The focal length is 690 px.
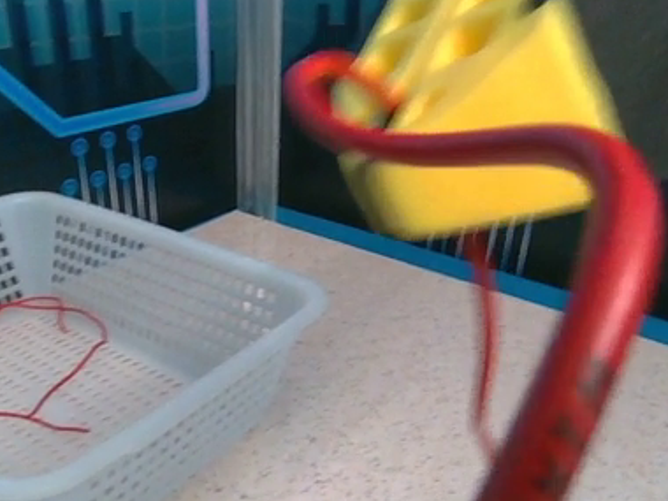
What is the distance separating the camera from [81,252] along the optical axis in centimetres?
59.0

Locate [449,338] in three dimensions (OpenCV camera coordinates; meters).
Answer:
(0.103, 0.080, 0.626)

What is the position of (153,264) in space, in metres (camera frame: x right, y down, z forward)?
(-0.146, 0.011, 0.546)

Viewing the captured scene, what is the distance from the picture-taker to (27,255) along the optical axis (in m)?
0.611

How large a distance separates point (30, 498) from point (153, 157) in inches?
21.62

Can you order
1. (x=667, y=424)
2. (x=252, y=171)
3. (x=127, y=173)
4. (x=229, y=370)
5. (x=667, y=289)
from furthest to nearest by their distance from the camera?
(x=252, y=171), (x=127, y=173), (x=667, y=289), (x=667, y=424), (x=229, y=370)

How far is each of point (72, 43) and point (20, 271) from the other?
228mm

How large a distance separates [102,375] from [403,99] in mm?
474

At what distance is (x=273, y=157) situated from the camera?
905mm

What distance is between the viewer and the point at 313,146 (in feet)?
2.884

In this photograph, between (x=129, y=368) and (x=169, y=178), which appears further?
(x=169, y=178)

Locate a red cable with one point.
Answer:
(561, 412)

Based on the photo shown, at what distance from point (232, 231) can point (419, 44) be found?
715mm

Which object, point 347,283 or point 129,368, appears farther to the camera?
point 347,283

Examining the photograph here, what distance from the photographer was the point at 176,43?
770mm

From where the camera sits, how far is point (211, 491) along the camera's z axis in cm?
42.9

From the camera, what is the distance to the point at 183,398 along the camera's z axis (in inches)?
13.79

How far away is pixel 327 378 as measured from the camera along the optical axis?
1.823 feet
